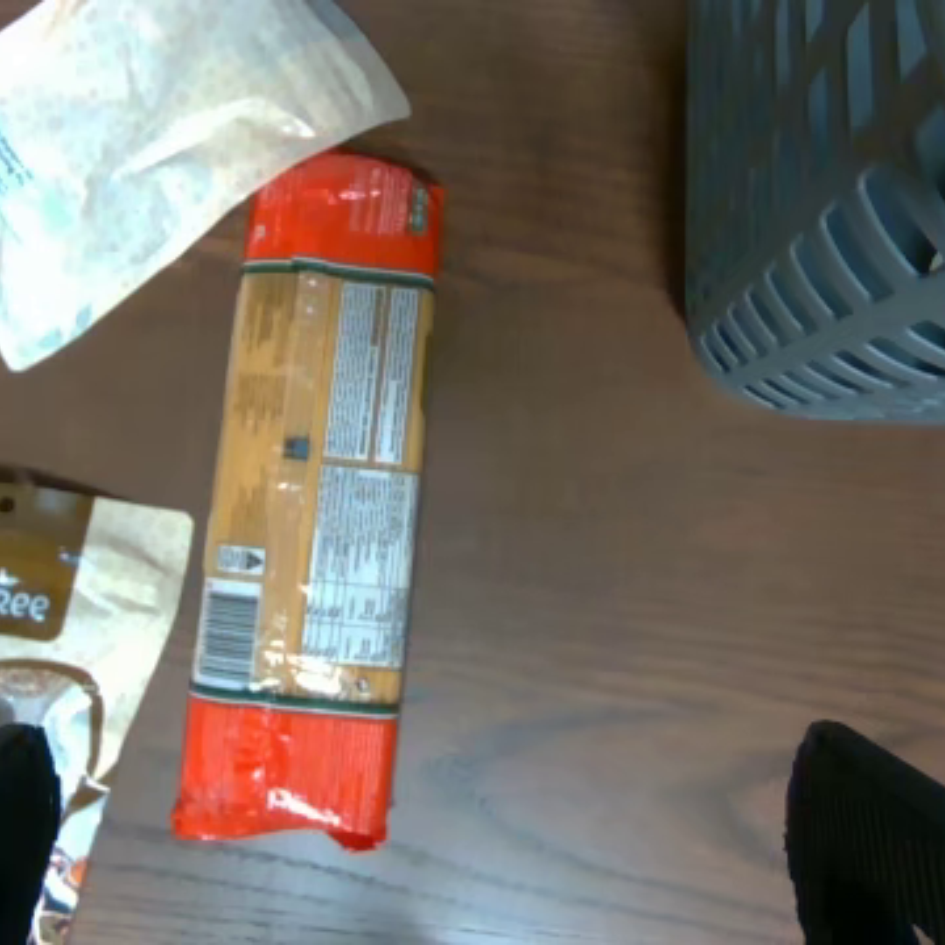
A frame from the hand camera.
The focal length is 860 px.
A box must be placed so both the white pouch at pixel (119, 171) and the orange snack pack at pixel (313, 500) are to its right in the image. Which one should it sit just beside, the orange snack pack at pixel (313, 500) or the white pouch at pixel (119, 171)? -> the white pouch
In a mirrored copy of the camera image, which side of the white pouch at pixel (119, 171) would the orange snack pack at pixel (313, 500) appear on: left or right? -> left
